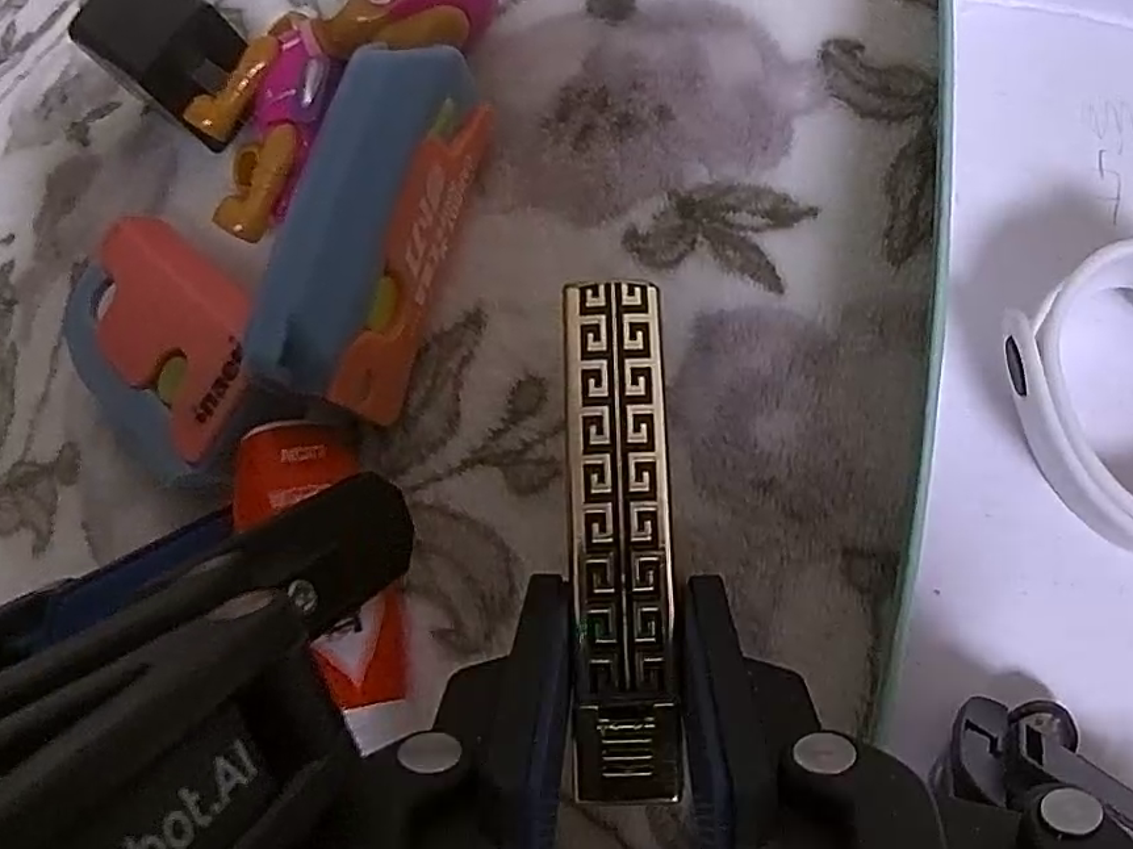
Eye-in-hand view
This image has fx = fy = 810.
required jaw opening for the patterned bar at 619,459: 1.5 cm
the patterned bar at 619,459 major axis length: 8.0 cm
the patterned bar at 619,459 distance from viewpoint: 11.8 cm
